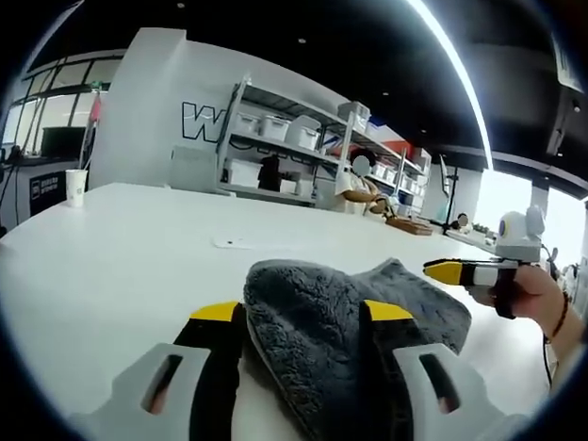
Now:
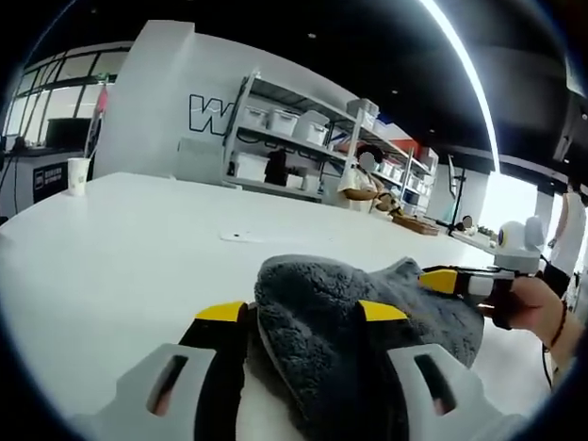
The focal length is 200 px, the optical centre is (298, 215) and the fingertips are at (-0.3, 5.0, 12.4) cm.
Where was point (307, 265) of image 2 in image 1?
[289, 268]
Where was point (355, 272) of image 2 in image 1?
[336, 274]
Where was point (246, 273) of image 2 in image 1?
[237, 276]
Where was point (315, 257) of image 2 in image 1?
[296, 261]
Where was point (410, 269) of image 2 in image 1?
[395, 269]
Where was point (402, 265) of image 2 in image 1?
[388, 266]
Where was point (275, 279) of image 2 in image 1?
[260, 281]
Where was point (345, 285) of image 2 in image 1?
[324, 285]
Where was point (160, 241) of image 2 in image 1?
[158, 247]
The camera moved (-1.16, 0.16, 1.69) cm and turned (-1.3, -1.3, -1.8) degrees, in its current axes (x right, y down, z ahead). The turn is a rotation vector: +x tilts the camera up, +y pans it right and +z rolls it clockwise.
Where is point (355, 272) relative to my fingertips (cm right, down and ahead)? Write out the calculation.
In image 1: (336, 274)
Lens distortion: too large to triangulate
Depth ≈ 14.6 cm
Right of the camera ≈ 4.5 cm
Down from the camera ≈ 4.4 cm
Offset = (right, down, depth) − fingertips = (4.5, 4.4, 14.6) − (-0.3, 5.0, 12.4) = (4.8, -0.6, 2.2) cm
Would the fingertips close on that exact spot? no
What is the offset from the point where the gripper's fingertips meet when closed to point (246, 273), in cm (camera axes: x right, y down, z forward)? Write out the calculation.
In image 1: (237, 276)
Lens distortion: small
Corrected for the turn = (237, 276) rotated by (1.3, 1.3, 1.8) degrees = (241, 269)
Parallax in x = 241 − 246 = -5 px, too small to triangulate
Depth ≈ 23.4 cm
Right of the camera ≈ -6.4 cm
Down from the camera ≈ 7.2 cm
Offset = (right, down, depth) − fingertips = (-6.4, 7.2, 23.4) − (-0.3, 5.0, 12.4) = (-6.1, 2.2, 11.0) cm
Would the fingertips close on that exact spot? no
